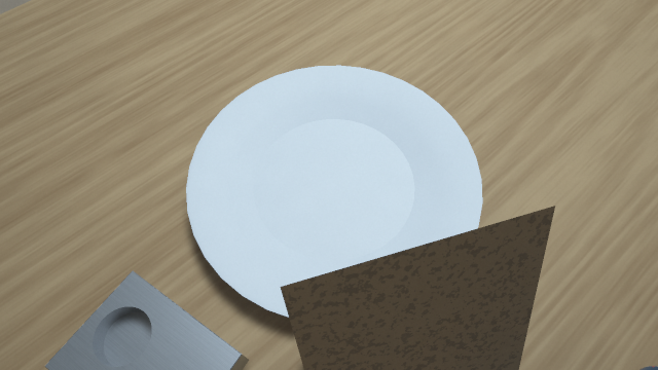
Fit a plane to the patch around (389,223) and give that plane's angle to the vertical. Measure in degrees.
About 90°.

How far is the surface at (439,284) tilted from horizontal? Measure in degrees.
About 63°.

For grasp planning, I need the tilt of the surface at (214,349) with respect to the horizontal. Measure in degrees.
About 0°.

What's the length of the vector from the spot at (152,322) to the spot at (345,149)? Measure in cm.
About 19.0 cm.

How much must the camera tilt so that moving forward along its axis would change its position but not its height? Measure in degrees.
About 61°.

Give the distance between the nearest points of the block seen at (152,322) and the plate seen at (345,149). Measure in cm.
About 2.8 cm.

